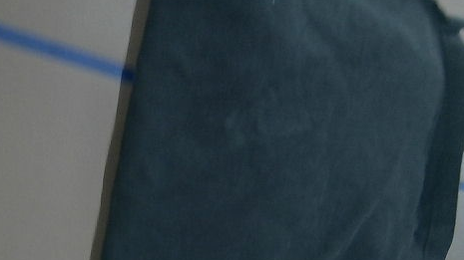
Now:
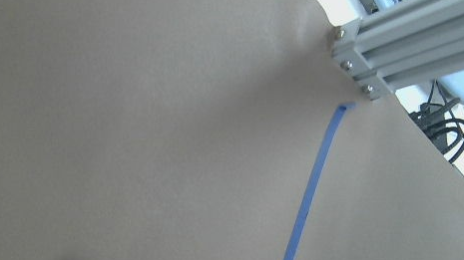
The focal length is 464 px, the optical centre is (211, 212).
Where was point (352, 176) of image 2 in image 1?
out of view
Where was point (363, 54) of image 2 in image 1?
out of view
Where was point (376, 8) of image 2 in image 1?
out of view
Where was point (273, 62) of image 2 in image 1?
out of view
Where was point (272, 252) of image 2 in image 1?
out of view
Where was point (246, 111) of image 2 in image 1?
out of view
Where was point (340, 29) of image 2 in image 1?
out of view
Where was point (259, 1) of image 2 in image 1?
out of view
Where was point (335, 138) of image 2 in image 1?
out of view
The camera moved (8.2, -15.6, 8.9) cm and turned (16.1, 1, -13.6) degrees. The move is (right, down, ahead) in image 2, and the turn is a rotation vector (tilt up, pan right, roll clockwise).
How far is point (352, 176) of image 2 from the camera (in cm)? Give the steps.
In image 1: out of view, so can't triangulate
Depth by eye: about 40.2 cm
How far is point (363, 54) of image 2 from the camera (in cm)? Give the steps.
In image 1: out of view, so can't triangulate
Depth by eye: about 37.8 cm
